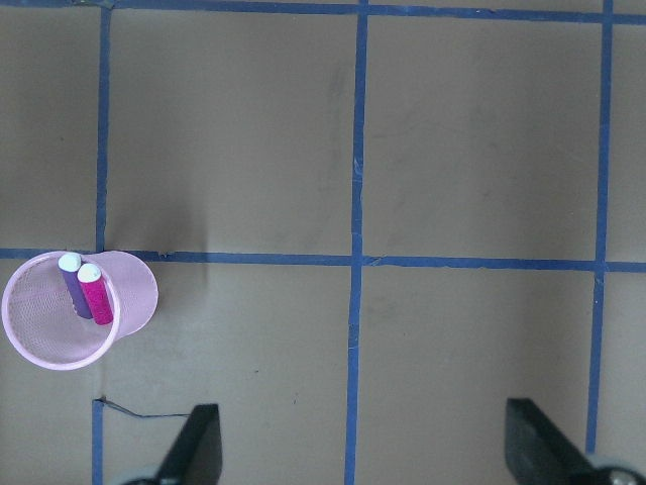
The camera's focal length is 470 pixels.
Input: Can you tell how far the point at column 331, row 161 is from the camera, in cm? Answer in a sentence.
Output: The z-distance from the camera to the point at column 331, row 161 is 44.9 cm.
Input: Can you tell how far the point at column 180, row 369 is from the camera, in cm? Answer in a sentence.
Output: The z-distance from the camera to the point at column 180, row 369 is 45.2 cm.
Input: Can you tell how far the point at column 454, row 313 is from the camera, in cm? Answer in a sentence.
Output: The z-distance from the camera to the point at column 454, row 313 is 45.6 cm.
Input: Can you tell how far the point at column 108, row 139 is from the camera, in cm? Answer in a sentence.
Output: The z-distance from the camera to the point at column 108, row 139 is 44.5 cm.
Input: Can you tell how far the point at column 114, row 190 is from the camera, in cm? Answer in a sentence.
Output: The z-distance from the camera to the point at column 114, row 190 is 44.6 cm.
Input: Can you tell how far the point at column 275, row 156 is from the camera, in cm? Answer in a sentence.
Output: The z-distance from the camera to the point at column 275, row 156 is 44.8 cm.
